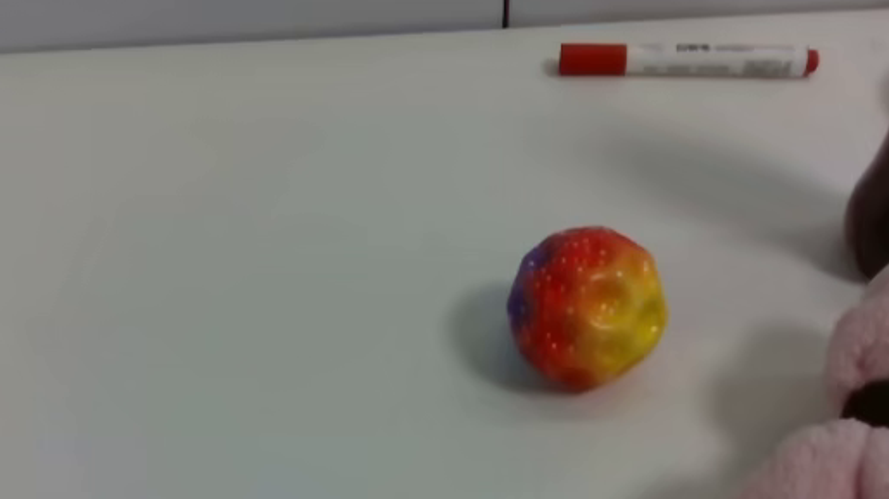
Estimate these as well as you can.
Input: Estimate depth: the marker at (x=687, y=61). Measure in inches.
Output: Around 24.1in.
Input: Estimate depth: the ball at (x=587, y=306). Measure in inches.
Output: Around 16.9in.
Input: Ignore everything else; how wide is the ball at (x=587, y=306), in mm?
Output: Looks like 65mm.
